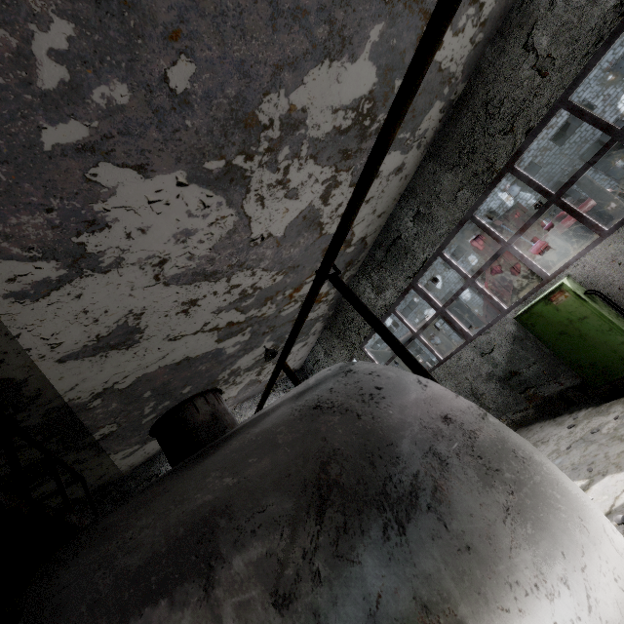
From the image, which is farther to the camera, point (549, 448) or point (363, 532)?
point (549, 448)

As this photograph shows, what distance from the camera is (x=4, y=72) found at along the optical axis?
258 cm

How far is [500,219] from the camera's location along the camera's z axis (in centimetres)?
1498

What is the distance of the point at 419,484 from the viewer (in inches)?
69.4

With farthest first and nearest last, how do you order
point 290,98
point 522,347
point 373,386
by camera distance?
1. point 522,347
2. point 290,98
3. point 373,386

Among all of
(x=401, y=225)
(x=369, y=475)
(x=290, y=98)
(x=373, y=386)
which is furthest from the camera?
(x=401, y=225)

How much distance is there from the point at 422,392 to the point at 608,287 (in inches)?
264

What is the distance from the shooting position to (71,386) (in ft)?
20.0

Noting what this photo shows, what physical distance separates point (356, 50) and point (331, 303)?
28.2ft

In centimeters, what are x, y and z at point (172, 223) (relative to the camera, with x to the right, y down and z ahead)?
(-213, -134, 474)

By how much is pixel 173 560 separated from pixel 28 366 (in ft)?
17.3

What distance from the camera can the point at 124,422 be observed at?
8.68 m

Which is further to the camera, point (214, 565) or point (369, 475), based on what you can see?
point (369, 475)

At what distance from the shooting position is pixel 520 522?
1688 mm

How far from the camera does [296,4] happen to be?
3578 millimetres

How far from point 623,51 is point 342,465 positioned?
1253 inches

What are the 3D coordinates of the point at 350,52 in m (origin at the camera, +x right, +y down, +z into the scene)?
(0.55, -3.73, 4.48)

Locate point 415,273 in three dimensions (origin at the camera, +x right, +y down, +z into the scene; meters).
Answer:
(3.21, -1.19, 9.63)

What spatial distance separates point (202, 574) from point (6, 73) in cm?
395

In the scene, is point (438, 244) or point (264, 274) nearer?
point (264, 274)

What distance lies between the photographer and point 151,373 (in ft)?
25.1

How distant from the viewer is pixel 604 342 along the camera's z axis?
21.0 ft

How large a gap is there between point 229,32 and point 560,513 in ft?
16.5
